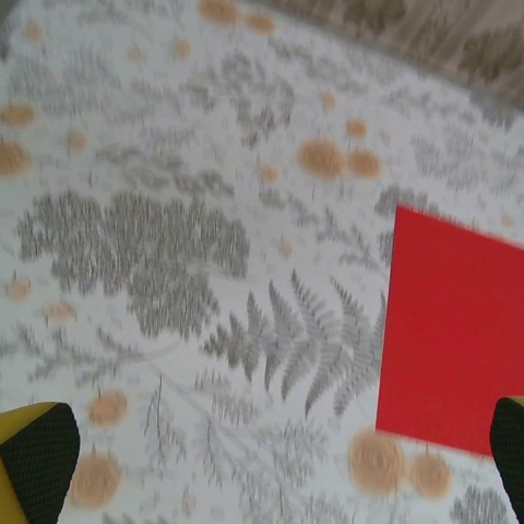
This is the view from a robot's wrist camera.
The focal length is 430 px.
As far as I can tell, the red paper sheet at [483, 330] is 34.3 cm from the camera.
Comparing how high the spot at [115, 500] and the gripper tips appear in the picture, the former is lower.
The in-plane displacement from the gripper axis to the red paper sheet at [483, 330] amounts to 16.6 cm right and 12.7 cm down.
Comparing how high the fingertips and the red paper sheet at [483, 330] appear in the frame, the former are lower.
